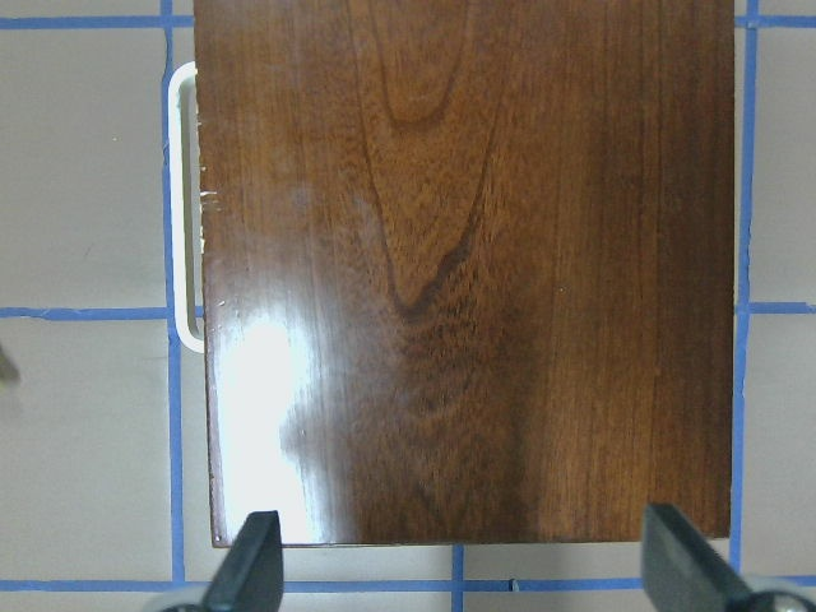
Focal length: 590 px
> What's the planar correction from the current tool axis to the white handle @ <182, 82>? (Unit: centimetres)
Left 15.2 cm, then up 17.1 cm
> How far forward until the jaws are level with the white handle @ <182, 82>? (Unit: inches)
Roughly 8.5 in
